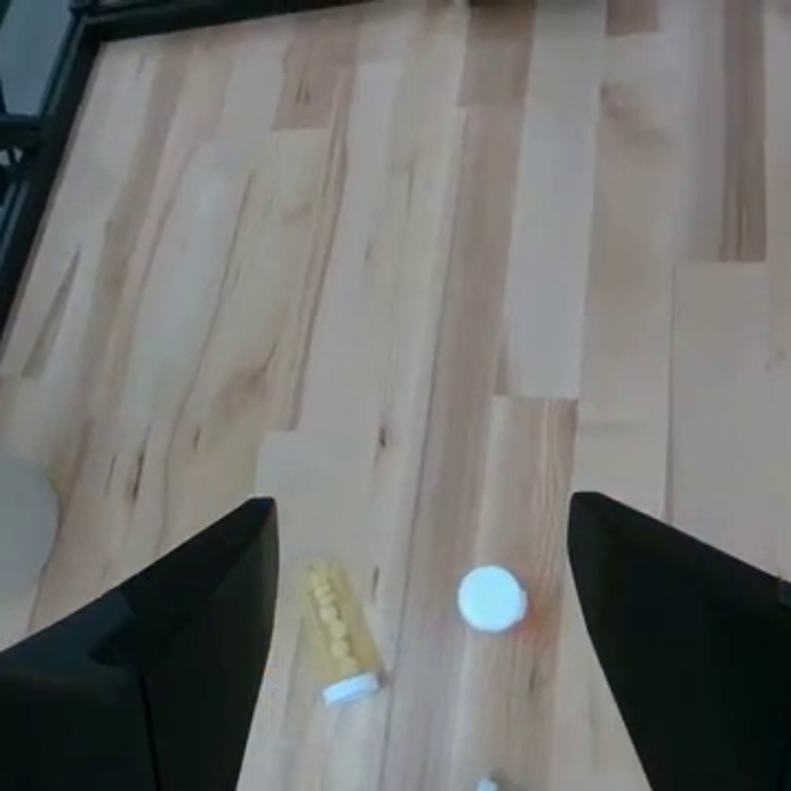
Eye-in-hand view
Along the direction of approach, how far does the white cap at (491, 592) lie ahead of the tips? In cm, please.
It's 15.3 cm.
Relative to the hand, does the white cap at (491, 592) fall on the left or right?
That's right.
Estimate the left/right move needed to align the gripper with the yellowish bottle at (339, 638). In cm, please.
1.9 cm to the left, more or less.
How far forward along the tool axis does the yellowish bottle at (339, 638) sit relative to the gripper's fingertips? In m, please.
About 0.207 m along the axis.
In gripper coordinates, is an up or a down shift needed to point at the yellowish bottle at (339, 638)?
You'd move down.
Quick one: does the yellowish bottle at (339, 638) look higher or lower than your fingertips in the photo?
The yellowish bottle at (339, 638) is lower in the photo.
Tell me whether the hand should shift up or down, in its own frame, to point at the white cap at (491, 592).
The gripper should go down.
